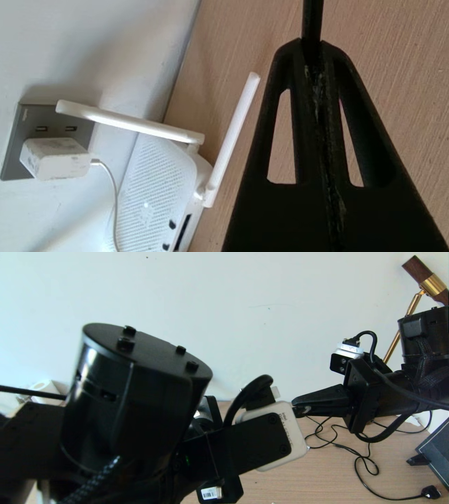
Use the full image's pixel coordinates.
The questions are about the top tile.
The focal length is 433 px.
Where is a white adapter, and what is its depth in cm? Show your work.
Location: (53, 158)
Endpoints: (56, 137), (57, 179)
Size in the image = √((57 − 56)² + (179 − 137)²) = 42 px
True size ≈ 4.5 cm
Distance from the camera = focal length × true size / size in the image = 433 × 4.5 / 42 = 46.4 cm
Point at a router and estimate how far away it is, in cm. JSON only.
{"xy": [153, 213], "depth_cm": 50.7}
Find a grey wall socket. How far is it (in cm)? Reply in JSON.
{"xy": [14, 148], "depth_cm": 43.9}
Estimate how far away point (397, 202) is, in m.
0.080
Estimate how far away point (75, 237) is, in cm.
53.7
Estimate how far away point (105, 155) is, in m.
0.523
